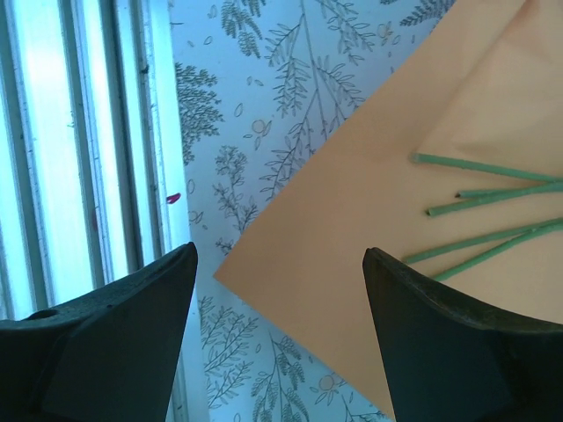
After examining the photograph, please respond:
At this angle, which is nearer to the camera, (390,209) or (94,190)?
(94,190)

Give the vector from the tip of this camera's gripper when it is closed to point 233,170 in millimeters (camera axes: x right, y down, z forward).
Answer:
(-27, -42, 50)

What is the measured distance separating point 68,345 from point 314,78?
0.607 ft

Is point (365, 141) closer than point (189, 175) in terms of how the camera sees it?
No

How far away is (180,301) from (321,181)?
116 mm

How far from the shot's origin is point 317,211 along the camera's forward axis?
21.3cm

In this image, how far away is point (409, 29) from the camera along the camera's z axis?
0.712 ft

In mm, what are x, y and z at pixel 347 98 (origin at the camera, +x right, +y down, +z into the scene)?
(40, -68, 212)

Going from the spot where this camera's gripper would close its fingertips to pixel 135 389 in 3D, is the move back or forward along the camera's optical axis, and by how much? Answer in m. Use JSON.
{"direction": "back", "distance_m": 0.059}

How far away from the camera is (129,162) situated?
18.5 centimetres

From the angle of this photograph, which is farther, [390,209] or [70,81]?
[390,209]

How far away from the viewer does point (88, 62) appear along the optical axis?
0.175m

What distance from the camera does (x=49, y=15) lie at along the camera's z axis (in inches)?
6.67

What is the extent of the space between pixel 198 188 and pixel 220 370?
0.364 ft

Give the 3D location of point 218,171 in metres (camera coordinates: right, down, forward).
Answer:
(-0.037, -0.021, 0.197)

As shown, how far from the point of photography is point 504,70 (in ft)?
0.775

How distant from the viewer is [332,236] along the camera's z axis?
21.8 centimetres

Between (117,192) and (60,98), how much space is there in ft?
0.178

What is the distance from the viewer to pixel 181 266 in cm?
12.8

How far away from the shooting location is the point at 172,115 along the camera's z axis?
7.40 inches

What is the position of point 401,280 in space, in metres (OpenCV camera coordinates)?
(0.036, 0.021, 0.104)

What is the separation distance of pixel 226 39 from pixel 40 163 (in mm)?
117

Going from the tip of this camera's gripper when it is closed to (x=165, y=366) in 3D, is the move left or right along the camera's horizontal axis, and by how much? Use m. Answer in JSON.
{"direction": "left", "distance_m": 0.037}

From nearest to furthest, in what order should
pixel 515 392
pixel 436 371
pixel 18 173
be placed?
pixel 515 392 → pixel 436 371 → pixel 18 173

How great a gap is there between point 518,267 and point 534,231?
0.096ft

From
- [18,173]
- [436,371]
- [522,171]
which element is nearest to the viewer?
[436,371]

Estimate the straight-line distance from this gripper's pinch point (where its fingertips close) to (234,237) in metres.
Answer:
0.060
